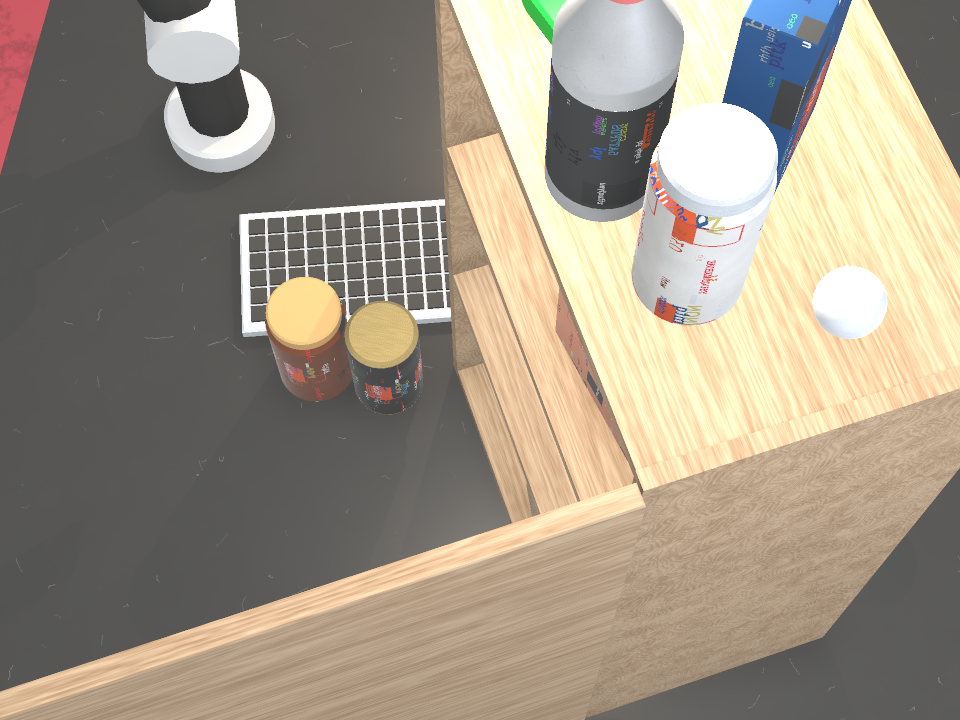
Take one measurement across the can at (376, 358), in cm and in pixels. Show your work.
Actual size ~ 6.4 cm
Edges: (349, 361), (420, 354)
Apparent size = sqrt((420 - 349)**2 + (361 - 354)**2) = 71 px
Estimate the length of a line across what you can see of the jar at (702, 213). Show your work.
Actual size ~ 5.9 cm
Edges: (644, 199), (762, 228)
Apparent size = sqrt((762 - 644)**2 + (228 - 199)**2) = 122 px
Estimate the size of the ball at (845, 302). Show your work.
Actual size ~ 3.7 cm
Edges: (813, 302), (886, 302)
Apparent size = 886 - 813 = 73 px
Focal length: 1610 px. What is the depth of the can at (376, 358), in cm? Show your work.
Depth = focal length * actual size / apparent size = 1610 * 6.4 / 71 = 145.1 cm
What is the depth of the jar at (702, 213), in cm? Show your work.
Depth = focal length * actual size / apparent size = 1610 * 5.9 / 122 = 77.9 cm
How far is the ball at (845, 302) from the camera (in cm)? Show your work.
Depth = focal length * actual size / apparent size = 1610 * 3.7 / 73 = 81.6 cm
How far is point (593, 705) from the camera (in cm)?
137.9
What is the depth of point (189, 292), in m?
1.590
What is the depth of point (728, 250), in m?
0.791
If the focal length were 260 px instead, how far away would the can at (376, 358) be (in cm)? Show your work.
Depth = focal length * actual size / apparent size = 260 * 6.4 / 71 = 23.4 cm
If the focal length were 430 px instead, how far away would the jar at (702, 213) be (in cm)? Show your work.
Depth = focal length * actual size / apparent size = 430 * 5.9 / 122 = 20.8 cm
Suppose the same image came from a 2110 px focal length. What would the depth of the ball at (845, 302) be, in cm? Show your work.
Depth = focal length * actual size / apparent size = 2110 * 3.7 / 73 = 106.9 cm
